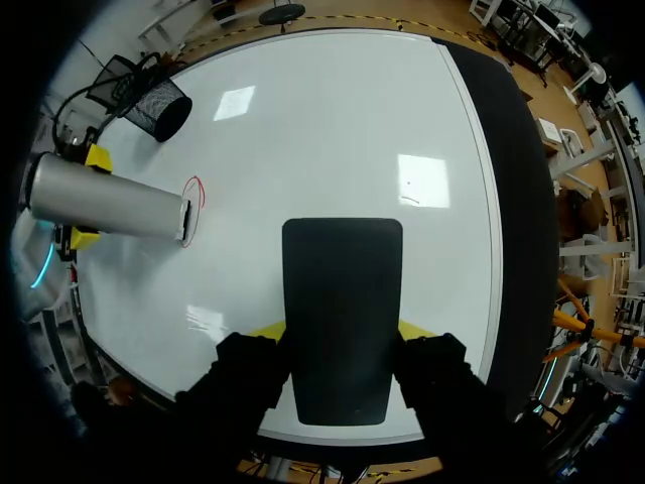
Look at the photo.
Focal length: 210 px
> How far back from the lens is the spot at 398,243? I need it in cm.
8.8 cm
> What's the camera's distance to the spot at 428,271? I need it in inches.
7.1 in
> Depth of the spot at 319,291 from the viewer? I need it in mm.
88 mm
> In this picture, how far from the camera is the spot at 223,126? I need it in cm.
20.4 cm
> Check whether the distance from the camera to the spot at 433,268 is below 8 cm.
No
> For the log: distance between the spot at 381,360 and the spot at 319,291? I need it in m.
0.045 m
